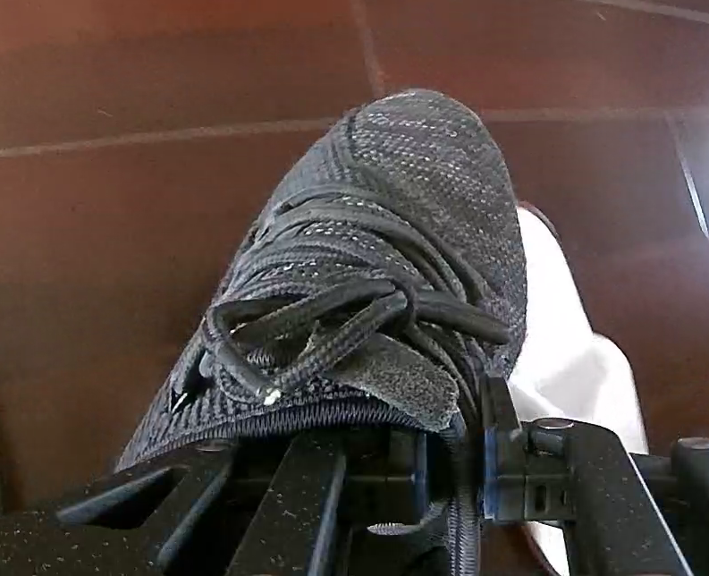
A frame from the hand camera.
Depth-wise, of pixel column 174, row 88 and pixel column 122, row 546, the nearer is pixel column 122, row 546.
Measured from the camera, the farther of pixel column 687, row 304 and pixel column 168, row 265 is pixel column 687, row 304.
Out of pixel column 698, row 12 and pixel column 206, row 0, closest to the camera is pixel column 206, row 0.
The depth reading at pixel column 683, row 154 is 21.5 inches.
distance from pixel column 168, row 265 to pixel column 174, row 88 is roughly 4.2 inches
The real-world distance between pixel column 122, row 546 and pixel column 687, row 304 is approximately 21.1 inches.
